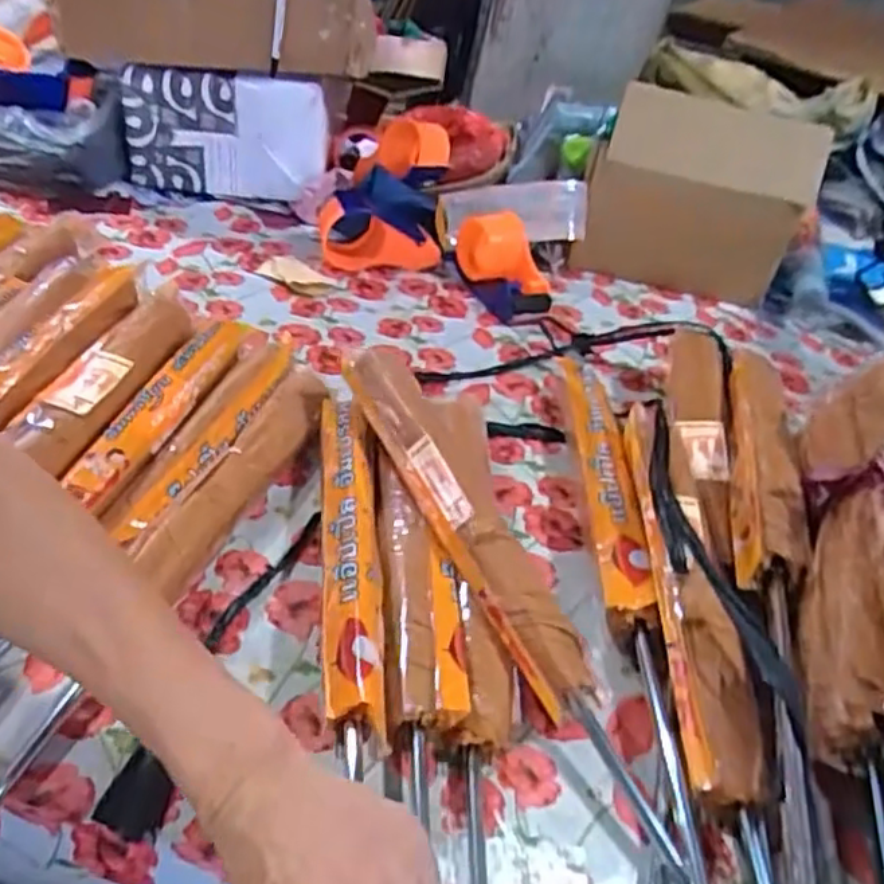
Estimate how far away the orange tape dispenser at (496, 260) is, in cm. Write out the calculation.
Opposite edges: (476, 214), (522, 320)
True size ≈ 13.5 cm
Apparent size = √((522 - 476)² + (320 - 214)²) = 116 px
Focal length ≈ 820 px
Distance from the camera = focal length × true size / apparent size = 820 × 13.5 / 116 = 95.4 cm
